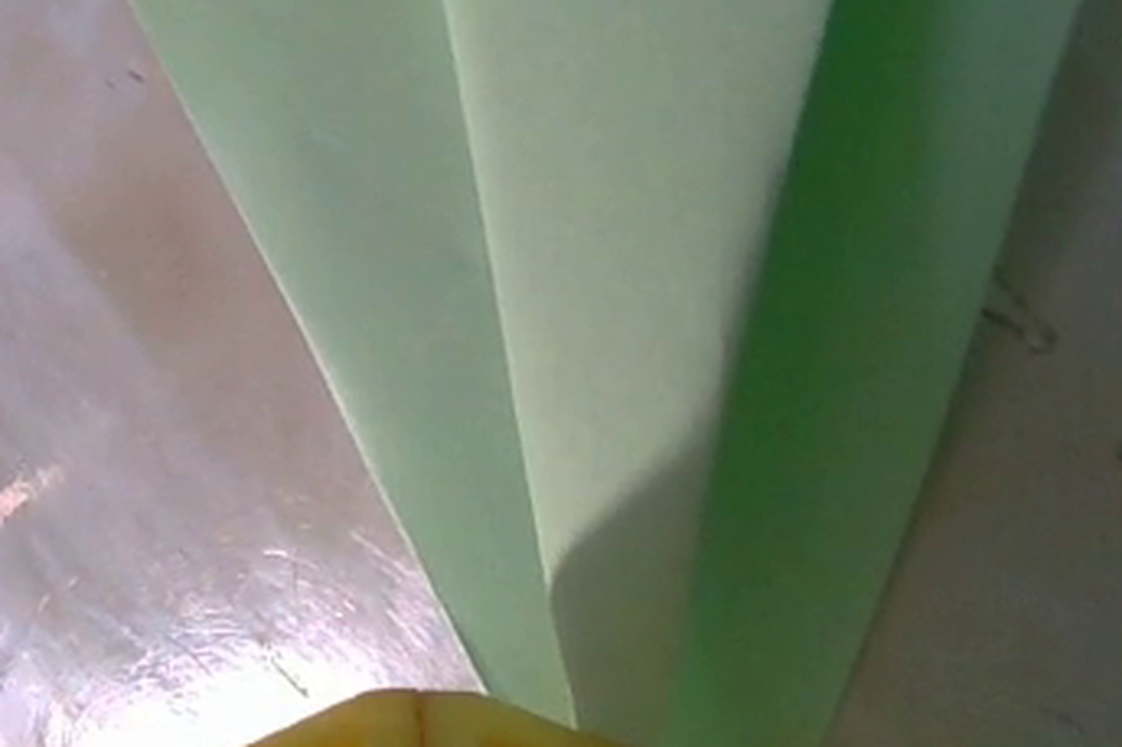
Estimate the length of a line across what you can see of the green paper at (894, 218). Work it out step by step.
Actual size ≈ 1.1 cm
Opposite edges: (789, 184), (996, 252)
Size in pixels = √((996 - 789)² + (252 - 184)²) = 218 px
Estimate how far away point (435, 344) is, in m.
0.097
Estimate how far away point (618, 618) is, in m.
0.090
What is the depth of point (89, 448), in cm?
14.7
